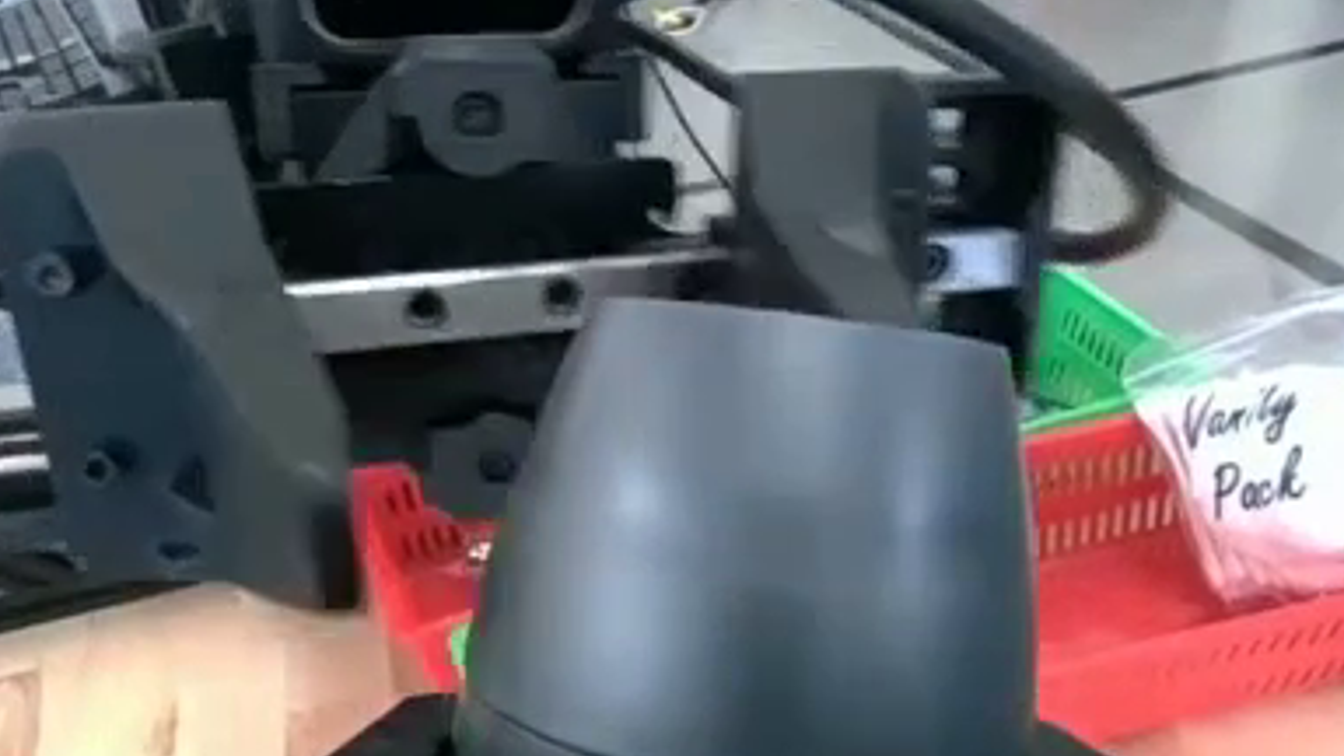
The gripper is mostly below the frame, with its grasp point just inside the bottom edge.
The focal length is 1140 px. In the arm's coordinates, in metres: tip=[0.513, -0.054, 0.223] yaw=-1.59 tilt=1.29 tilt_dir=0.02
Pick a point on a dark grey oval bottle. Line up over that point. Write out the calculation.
Dark grey oval bottle: pixel (740, 698)
Spot straight below the gripper: (705, 737)
Error right in the picture ≈ 0.002 m
Error up in the picture ≈ -0.025 m (measured parallel to the ground, though from here the point appears above the landing spot)
Picture right, in the arm's axes = (cos(yaw), sin(yaw)) = (cos(-1.59), sin(-1.59)) = (-0.019, -1.000)
Picture up, in the arm's axes = (-sin(yaw), cos(yaw)) = (1.000, -0.019)
Move = error right * picture right + error up * picture up = 0.002 * (-0.019, -1.000) + (-0.025) * (1.000, -0.019) = (-0.025, -0.002) m
New position = tip + move = (0.513, -0.054) + (-0.025, -0.002) = (0.488, -0.056) m
Length of the move = sqrt((-0.025)^2 + (-0.002)^2) = 0.025 m
Lined up to begin with (within 0.02 m)? 0.025 >= 0.02, so no
